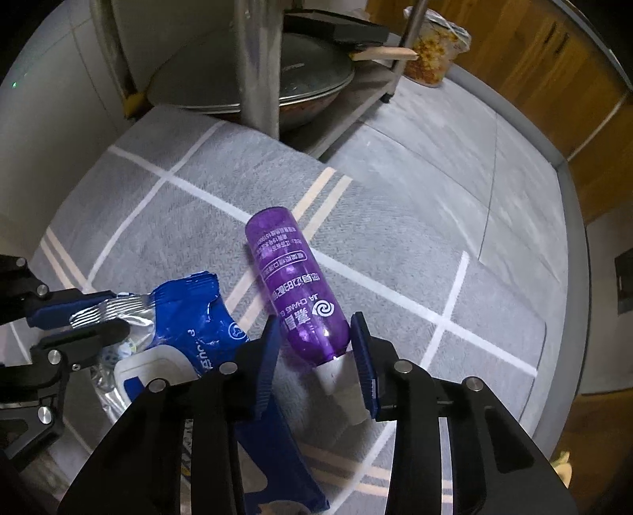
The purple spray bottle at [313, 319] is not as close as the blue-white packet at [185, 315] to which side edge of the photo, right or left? left
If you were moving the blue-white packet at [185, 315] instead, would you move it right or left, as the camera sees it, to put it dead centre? right
